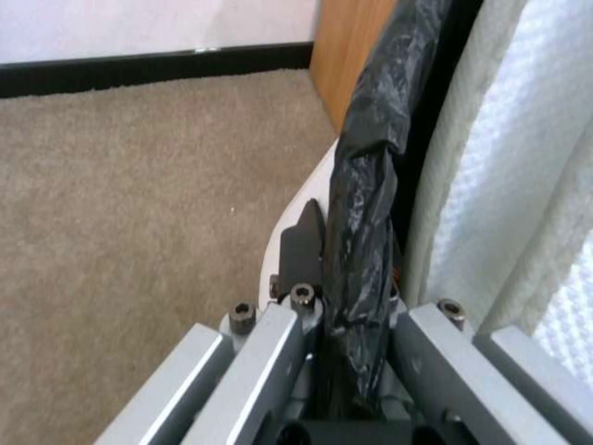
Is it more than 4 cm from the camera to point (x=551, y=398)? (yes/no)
yes
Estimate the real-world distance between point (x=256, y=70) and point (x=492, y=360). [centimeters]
71.0 cm
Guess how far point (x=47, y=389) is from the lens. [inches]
14.8 in
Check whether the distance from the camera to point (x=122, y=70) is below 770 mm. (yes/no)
yes
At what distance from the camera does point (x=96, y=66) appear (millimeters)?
578 mm
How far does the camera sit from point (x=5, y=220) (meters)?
0.455 m
